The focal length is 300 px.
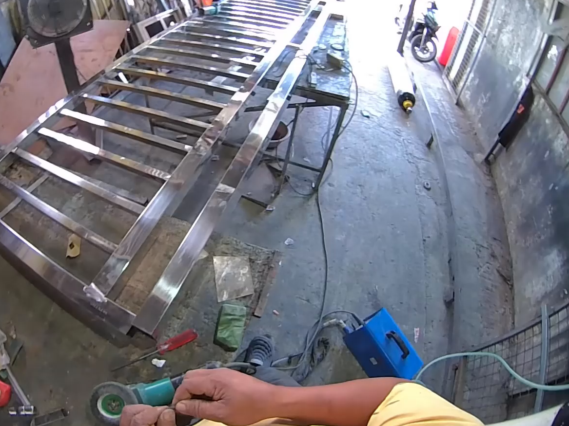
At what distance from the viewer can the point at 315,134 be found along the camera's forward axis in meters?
2.156

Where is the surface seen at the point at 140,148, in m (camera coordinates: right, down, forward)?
(-0.937, -0.422, 1.784)

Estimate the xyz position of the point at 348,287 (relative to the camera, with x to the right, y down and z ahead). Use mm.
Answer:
(359, 398, 1566)

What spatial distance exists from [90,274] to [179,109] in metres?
1.451

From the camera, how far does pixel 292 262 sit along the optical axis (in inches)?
61.94

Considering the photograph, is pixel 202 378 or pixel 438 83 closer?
pixel 202 378

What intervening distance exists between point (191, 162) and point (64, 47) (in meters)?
1.194

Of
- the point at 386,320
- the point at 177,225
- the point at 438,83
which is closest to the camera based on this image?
the point at 177,225

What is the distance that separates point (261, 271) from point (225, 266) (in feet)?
0.303

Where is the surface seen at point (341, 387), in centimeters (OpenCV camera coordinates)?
(9.0, 23.1, 35.0)

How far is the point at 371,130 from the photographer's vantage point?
238.0 centimetres

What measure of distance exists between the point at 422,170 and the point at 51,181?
2.417 m

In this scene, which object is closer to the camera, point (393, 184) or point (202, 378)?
point (202, 378)

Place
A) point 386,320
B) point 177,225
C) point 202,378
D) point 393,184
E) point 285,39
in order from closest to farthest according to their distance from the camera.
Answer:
point 202,378
point 177,225
point 386,320
point 285,39
point 393,184

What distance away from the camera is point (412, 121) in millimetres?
2670

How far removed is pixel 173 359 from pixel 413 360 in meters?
1.088

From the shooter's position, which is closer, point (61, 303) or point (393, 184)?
point (61, 303)

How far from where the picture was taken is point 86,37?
1.574m

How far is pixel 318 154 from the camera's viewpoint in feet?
6.808

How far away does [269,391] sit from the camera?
31.5cm

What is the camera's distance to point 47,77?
1.373m

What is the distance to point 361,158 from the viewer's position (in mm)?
2129

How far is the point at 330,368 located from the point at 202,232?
3.371 ft
